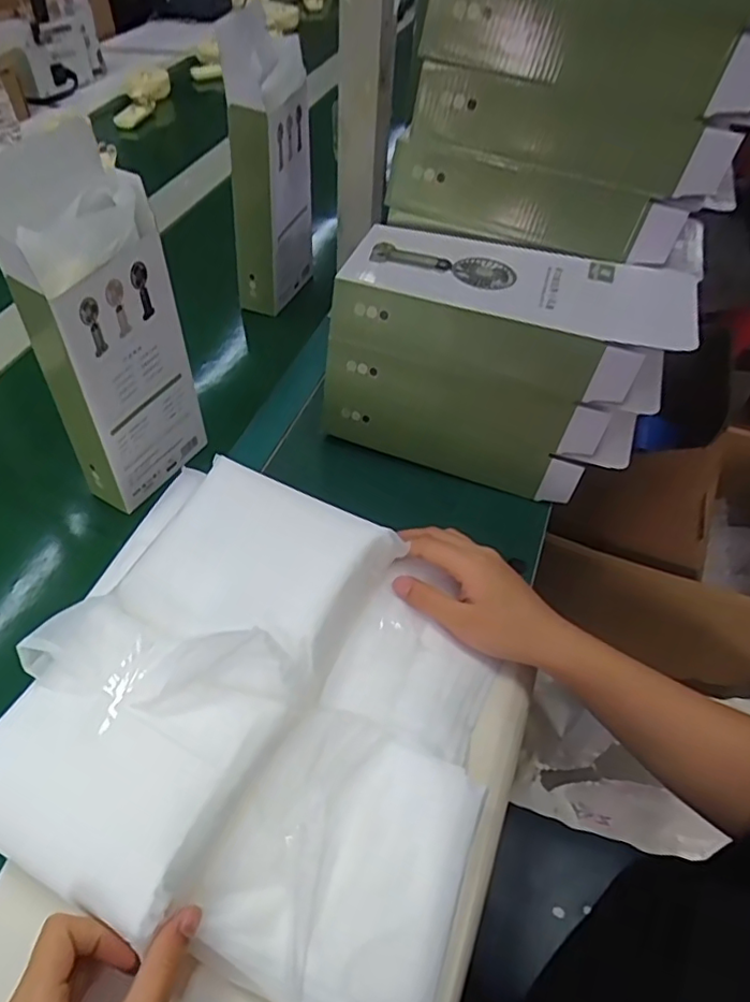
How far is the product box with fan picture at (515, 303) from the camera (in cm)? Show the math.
Edges: (334, 287), (698, 345)
Actual span ≈ 29.0 cm
Span in the image = √((698 − 334)² + (345 − 287)²) = 369 px
Focal length ≈ 610 px
Distance from the camera = focal length × actual span / span in the image = 610 × 29.0 / 369 = 47.9 cm
